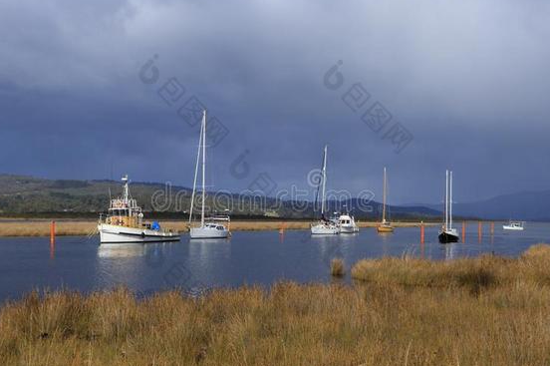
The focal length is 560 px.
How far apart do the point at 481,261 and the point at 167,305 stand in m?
16.3

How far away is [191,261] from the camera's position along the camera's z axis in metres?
42.0

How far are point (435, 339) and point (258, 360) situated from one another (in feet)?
11.2

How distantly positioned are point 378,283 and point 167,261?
27.4m

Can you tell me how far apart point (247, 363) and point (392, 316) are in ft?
16.7

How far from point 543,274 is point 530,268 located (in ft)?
2.99

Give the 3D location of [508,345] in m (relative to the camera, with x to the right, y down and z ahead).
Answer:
(3.50, 2.43, 8.40)

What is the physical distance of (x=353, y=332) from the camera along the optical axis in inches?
402

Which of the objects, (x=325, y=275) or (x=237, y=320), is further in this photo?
(x=325, y=275)

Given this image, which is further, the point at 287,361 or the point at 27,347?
the point at 27,347

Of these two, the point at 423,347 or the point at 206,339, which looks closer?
the point at 423,347

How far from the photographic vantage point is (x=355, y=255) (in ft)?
161

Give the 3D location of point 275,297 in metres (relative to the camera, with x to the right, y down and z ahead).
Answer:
(0.01, 3.02, 14.75)

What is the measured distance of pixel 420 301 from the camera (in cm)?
1398

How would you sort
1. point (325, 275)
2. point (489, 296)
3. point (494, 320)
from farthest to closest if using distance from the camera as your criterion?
1. point (325, 275)
2. point (489, 296)
3. point (494, 320)

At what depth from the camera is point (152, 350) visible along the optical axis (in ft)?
28.8

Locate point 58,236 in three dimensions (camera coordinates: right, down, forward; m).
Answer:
(-28.53, 7.09, 73.64)

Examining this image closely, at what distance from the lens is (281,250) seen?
177ft

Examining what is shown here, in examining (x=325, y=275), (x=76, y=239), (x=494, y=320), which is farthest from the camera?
(x=76, y=239)

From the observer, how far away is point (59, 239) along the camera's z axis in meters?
68.0

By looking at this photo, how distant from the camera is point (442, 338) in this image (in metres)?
9.38

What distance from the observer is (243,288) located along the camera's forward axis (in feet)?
51.7

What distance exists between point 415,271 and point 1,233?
60609 mm
